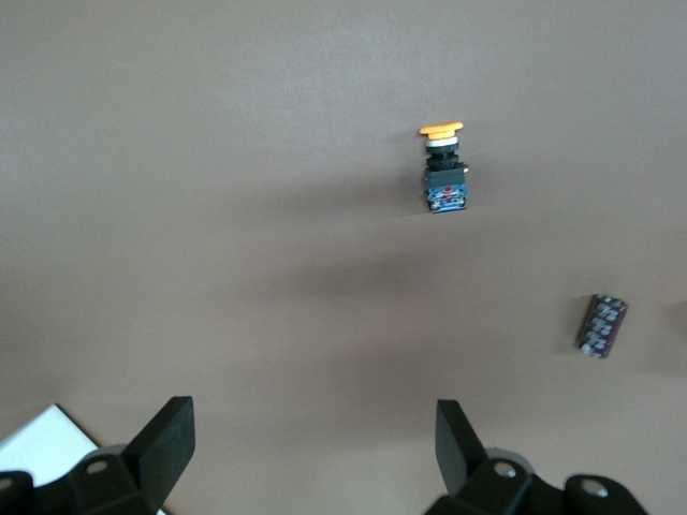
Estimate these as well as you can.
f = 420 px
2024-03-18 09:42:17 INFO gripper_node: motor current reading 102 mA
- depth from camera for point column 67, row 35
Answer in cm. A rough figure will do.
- 38 centimeters
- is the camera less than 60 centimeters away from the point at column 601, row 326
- yes
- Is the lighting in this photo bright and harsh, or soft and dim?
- Soft and fairly dim
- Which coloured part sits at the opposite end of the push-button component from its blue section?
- The yellow cap
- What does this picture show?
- Two black gripper fingers reach over a plain greyish surface holding a yellow-topped push-button part and a small dark patterned block, with a bright white object at the lower left.
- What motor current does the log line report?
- 102 mA
